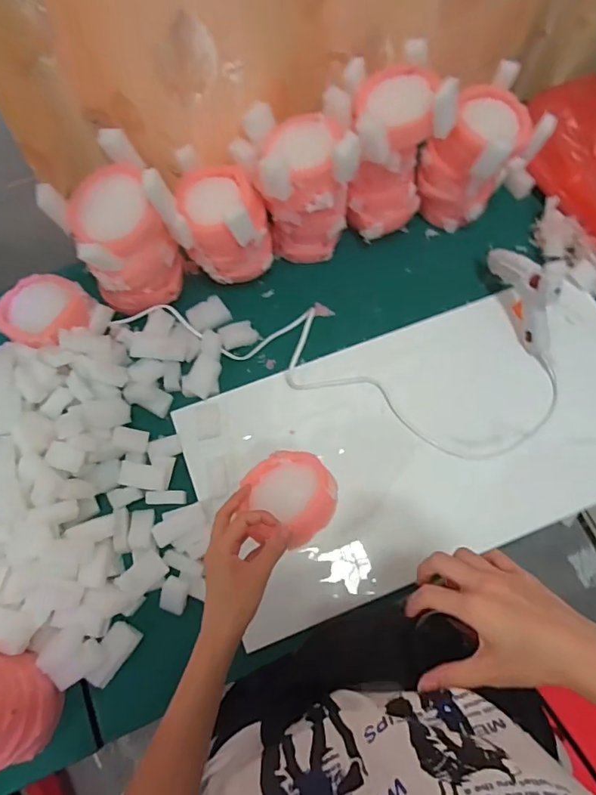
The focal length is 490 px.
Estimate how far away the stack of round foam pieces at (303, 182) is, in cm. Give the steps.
Edges: (303, 114), (303, 264)
True size ≈ 19.4 cm
Size in the image = 264 - 114 = 150 px
Depth = focal length × true size / size in the image = 490 × 19.4 / 150 = 63.4 cm
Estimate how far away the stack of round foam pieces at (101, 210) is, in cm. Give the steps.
Edges: (104, 129), (134, 313)
True size ≈ 22.4 cm
Size in the image = √((134 - 104)² + (313 - 129)²) = 186 px
Depth = focal length × true size / size in the image = 490 × 22.4 / 186 = 59.0 cm
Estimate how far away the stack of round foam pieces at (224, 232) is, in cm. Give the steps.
Edges: (211, 167), (239, 283)
True size ≈ 15.5 cm
Size in the image = √((239 - 211)² + (283 - 167)²) = 119 px
Depth = focal length × true size / size in the image = 490 × 15.5 / 119 = 63.8 cm
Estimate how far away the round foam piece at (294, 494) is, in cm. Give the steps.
Edges: (260, 462), (325, 526)
True size ≈ 9.2 cm
Size in the image = √((325 - 260)² + (526 - 462)²) = 91 px
Depth = focal length × true size / size in the image = 490 × 9.2 / 91 = 49.5 cm
